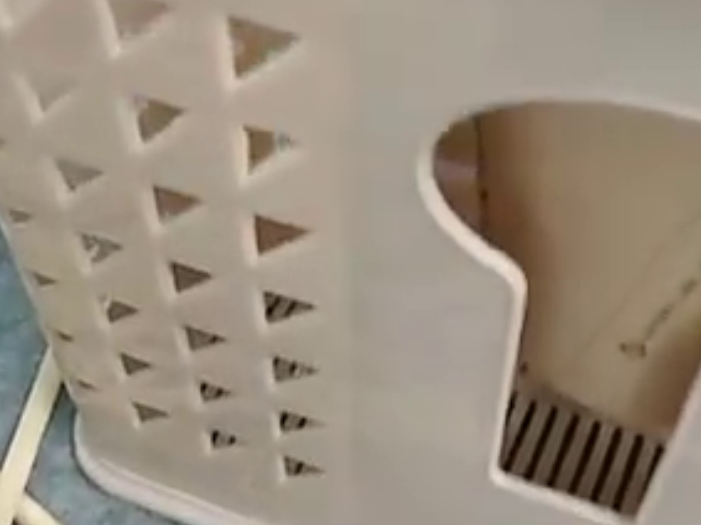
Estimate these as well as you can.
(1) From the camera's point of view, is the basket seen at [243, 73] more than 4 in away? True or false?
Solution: true
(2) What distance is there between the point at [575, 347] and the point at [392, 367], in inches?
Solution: approx. 1 in
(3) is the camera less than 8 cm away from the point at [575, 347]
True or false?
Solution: false
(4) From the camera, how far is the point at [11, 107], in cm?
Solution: approx. 15 cm
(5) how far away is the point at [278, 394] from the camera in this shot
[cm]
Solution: approx. 18 cm
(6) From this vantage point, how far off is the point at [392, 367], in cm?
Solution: approx. 16 cm
